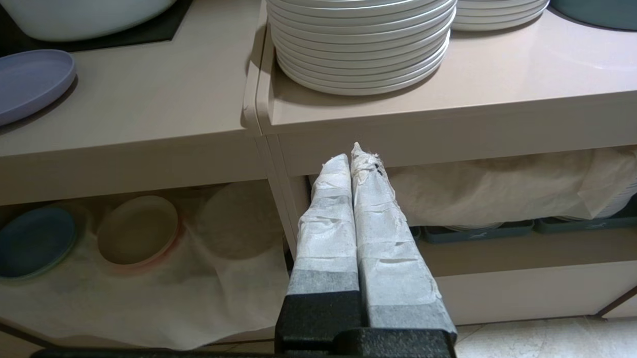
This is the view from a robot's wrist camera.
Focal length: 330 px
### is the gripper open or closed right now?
it looks closed, with the two fingers side by side.

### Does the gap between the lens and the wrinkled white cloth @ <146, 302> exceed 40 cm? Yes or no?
yes

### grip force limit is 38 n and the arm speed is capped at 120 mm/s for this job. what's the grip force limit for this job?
the grip force limit is 38 n.

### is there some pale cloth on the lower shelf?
yes, there's pale cloth on the lower shelf.

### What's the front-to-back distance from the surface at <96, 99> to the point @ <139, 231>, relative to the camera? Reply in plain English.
The point @ <139, 231> sits 35.7 cm further back.

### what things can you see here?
i can see stacks of white plates, a purple dish, a few coloured dishes on the lower shelf, pale cloth, grey bins, shelving and the taped gripper fingers.

